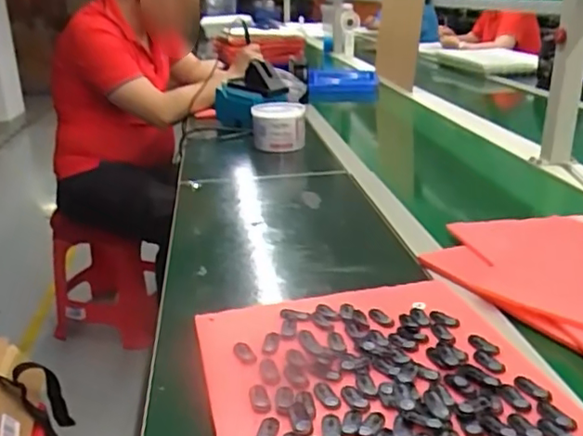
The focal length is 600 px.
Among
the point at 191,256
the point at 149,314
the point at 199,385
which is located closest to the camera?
the point at 199,385

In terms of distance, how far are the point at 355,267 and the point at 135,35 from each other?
120.9cm

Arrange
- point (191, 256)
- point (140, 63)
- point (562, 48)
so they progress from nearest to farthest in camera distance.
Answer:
1. point (191, 256)
2. point (562, 48)
3. point (140, 63)

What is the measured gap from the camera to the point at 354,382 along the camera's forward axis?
1.602ft

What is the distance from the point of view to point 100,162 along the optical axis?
5.586 ft

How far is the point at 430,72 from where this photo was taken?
256.9 cm

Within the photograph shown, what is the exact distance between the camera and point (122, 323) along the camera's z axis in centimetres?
188.2

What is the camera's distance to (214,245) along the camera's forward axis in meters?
0.789

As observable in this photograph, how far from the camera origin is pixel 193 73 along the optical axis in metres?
1.884

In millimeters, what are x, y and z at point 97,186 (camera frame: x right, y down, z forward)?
(-538, -87, 1674)

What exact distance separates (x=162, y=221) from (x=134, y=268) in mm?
411

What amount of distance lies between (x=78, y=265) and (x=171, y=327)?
5.063 ft

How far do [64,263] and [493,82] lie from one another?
1562 mm

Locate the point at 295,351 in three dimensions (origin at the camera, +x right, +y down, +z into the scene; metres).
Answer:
(0.004, 0.119, 0.535)

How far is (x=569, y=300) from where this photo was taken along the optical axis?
2.173 feet

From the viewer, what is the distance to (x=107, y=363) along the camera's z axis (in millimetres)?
1906

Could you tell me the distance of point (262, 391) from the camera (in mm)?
479

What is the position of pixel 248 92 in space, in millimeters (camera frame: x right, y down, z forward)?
(-100, -292, 1395)

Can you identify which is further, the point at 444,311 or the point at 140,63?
the point at 140,63

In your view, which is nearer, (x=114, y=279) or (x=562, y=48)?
(x=562, y=48)

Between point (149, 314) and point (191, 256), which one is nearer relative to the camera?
point (191, 256)

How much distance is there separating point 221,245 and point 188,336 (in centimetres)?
21.7

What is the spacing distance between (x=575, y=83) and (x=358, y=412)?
2.597 feet
